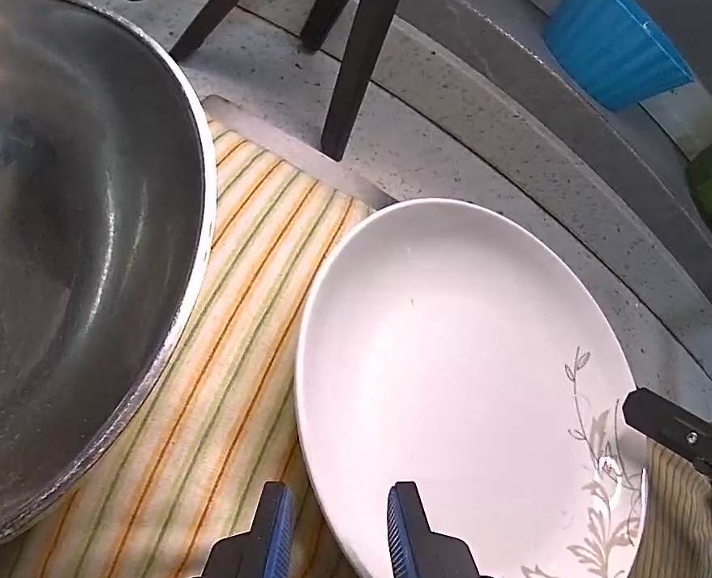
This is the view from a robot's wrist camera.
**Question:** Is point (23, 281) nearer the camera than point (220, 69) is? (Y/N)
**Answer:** Y

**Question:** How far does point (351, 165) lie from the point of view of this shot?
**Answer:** around 27.4 centimetres

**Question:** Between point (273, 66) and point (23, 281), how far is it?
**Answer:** around 22.6 centimetres

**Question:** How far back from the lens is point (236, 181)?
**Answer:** around 19.3 centimetres

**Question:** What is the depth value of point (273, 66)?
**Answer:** around 28.6 centimetres

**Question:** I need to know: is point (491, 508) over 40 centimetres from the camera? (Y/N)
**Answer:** N

